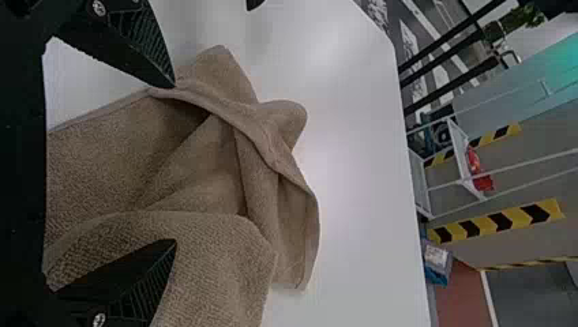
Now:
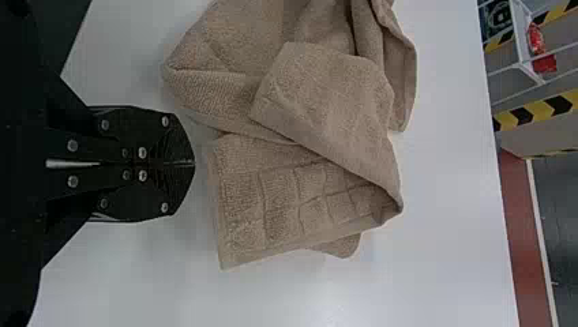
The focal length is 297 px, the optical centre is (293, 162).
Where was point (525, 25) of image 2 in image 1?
[463, 146]
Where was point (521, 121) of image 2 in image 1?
[470, 234]
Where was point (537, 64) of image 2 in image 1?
[477, 182]
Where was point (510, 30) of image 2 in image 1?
[452, 149]
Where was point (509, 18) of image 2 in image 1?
[450, 138]
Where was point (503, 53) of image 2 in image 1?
[448, 169]
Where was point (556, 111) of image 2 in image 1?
[500, 227]
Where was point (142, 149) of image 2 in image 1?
out of view
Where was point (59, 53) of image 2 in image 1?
out of view
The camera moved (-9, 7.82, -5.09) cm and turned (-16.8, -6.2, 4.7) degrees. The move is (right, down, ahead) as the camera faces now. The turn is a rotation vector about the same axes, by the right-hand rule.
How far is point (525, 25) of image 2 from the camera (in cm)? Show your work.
Same point in image 1: (463, 146)
Lens distortion: small
With the camera's turn undone = (463, 146) rotated by (16.8, 6.2, -4.7) degrees = (517, 32)
Shift in x = 517 - 525 = -8 px, too small to triangulate
Depth by eye ~ 184.8 cm
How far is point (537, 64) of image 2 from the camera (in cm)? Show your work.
Same point in image 1: (477, 182)
Lens distortion: small
With the camera's turn undone = (477, 182) rotated by (16.8, 6.2, -4.7) degrees = (530, 73)
Shift in y = 73 - 64 = 9 px, too small to triangulate
Depth by eye ~ 173.4 cm
